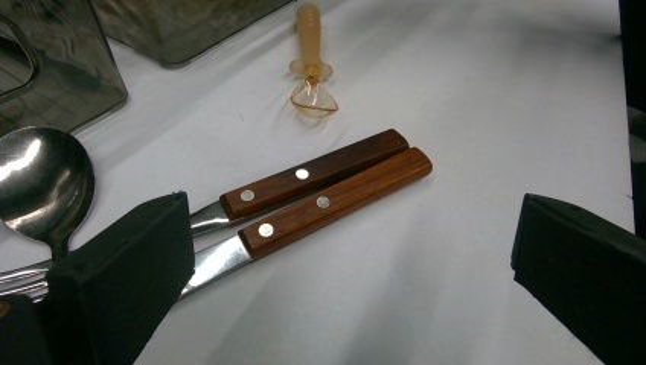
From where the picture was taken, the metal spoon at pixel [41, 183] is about 131 millimetres away.
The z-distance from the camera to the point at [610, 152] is 205 millimetres.
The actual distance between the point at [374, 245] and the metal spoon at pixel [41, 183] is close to 138 millimetres.
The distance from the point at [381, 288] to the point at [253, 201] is 64 millimetres.
